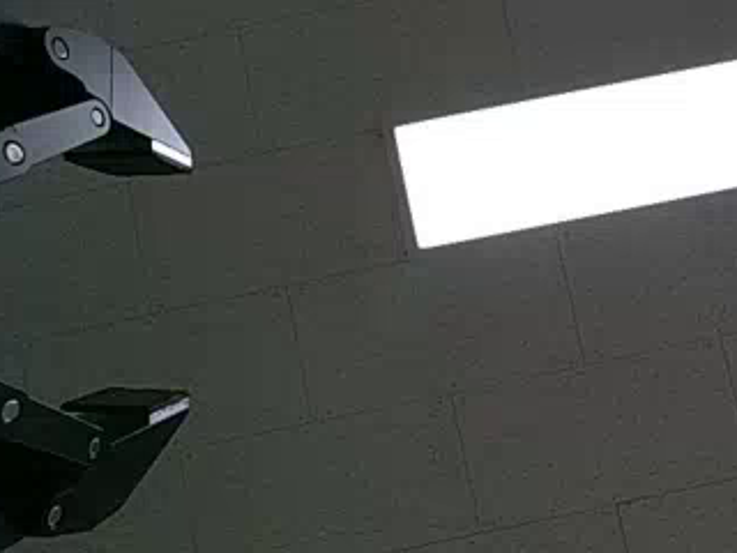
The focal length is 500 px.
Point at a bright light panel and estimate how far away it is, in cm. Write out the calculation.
Position in the image: (659, 139)
Edges: (640, 80), (664, 202)
Apparent size = sqrt((664 - 640)**2 + (202 - 80)**2) = 124 px
Actual size ~ 28.0 cm
Distance = focal length * actual size / apparent size = 500 * 28.0 / 124 = 112.9 cm
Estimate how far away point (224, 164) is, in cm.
108.7
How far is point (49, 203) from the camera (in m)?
1.081
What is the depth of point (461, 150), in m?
1.090
